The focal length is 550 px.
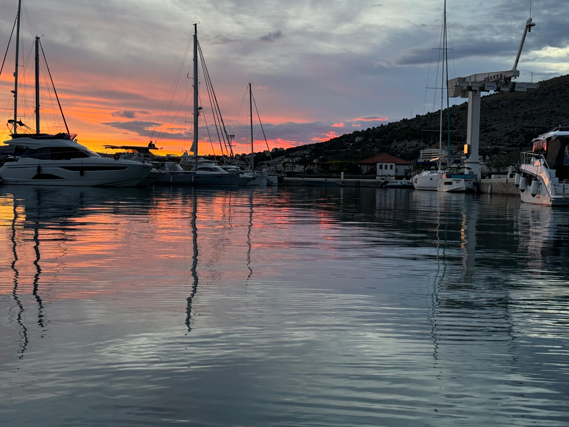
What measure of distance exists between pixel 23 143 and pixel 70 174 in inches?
153

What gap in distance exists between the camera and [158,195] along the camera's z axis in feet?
91.7

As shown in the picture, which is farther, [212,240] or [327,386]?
[212,240]

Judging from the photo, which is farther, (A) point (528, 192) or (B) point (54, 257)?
(A) point (528, 192)

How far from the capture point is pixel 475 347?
12.3 ft

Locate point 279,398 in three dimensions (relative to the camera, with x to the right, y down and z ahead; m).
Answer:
(-0.02, 0.97, 2.88)

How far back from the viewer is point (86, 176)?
3691 cm

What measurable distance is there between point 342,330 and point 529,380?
4.52 ft

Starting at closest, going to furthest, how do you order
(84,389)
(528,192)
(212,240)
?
(84,389)
(212,240)
(528,192)

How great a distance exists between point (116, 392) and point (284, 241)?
6950 millimetres

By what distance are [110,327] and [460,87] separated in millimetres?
47128

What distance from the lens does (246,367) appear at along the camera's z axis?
334 centimetres

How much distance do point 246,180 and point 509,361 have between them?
46.9 metres

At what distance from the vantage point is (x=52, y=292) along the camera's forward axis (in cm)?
529

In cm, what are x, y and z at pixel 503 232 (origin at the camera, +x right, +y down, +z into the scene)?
(485, 43, 1218)

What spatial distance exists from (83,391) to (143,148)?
55298mm

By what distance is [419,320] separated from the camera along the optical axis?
4.49 meters

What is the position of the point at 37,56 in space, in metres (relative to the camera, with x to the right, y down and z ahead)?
(-18.00, -11.42, 39.94)

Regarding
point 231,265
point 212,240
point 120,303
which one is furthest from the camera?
point 212,240

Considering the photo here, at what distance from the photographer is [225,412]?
2707 mm

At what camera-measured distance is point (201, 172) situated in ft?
154

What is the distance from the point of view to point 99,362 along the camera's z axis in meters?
3.38

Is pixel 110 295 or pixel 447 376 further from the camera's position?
pixel 110 295
